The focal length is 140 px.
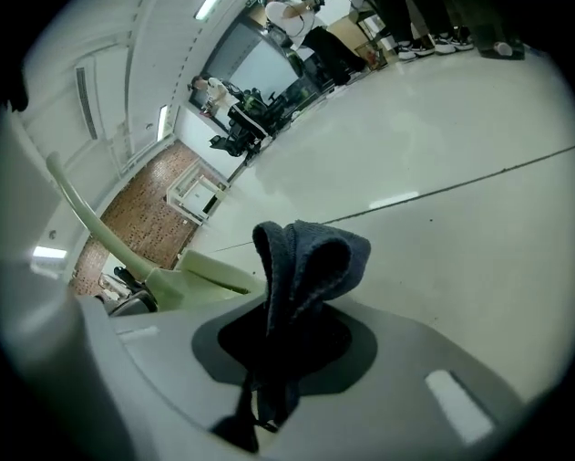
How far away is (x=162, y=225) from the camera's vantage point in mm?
2945

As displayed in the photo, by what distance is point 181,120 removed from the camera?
273.5 cm

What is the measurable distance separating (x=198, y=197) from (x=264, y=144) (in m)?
2.713

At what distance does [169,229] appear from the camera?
120.21 inches

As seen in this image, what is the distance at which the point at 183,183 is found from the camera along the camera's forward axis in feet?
5.921

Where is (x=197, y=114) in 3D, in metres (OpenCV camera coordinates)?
(-2.431, -3.064, 2.614)

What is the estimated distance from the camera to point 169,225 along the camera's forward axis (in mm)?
3088

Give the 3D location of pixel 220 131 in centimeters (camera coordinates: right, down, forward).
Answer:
(-182.0, -262.0, 299.9)

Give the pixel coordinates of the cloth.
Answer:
(308, 260)

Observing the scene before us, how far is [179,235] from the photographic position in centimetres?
323.6

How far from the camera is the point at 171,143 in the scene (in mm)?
3207

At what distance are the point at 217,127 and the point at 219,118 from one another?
0.882ft

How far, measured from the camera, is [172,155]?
3.244m
